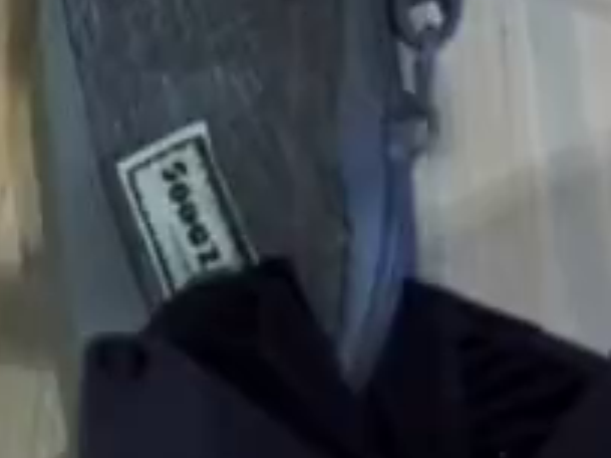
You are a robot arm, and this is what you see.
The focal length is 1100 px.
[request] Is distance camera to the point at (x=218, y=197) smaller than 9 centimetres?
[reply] no
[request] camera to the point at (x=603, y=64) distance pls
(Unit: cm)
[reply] 35.3
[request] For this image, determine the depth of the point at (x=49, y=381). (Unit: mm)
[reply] 244
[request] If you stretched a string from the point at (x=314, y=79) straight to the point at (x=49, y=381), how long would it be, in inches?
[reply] 4.0
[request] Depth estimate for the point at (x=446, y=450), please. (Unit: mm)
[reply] 154
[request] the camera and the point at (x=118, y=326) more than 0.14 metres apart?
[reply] yes
